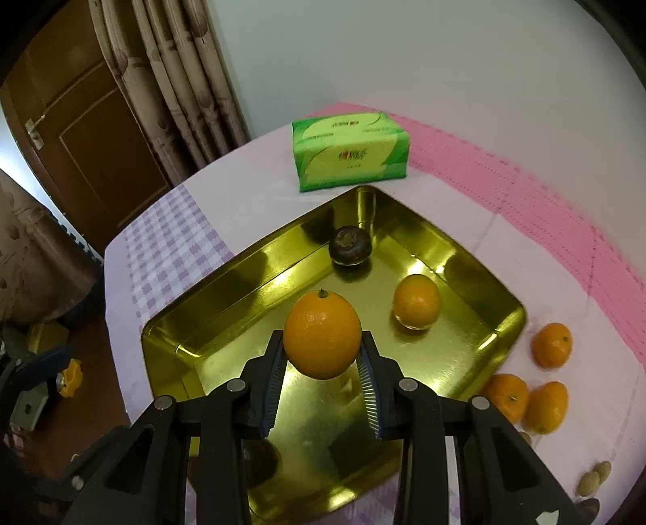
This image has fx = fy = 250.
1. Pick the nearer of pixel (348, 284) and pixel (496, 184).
pixel (348, 284)
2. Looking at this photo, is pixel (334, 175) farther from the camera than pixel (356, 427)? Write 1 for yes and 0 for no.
1
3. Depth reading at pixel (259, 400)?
2.8 inches
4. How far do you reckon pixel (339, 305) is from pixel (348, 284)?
4.1 inches
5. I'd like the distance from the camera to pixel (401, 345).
6.8 inches
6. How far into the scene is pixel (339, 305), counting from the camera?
4.1 inches
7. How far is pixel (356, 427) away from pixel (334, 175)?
9.8 inches
